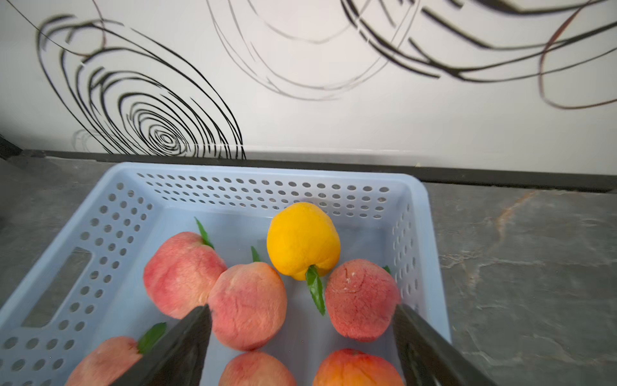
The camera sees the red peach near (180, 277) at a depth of 7.5 inches.
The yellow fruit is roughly 2.5 inches across.
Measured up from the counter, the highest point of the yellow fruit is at 2.8 inches.
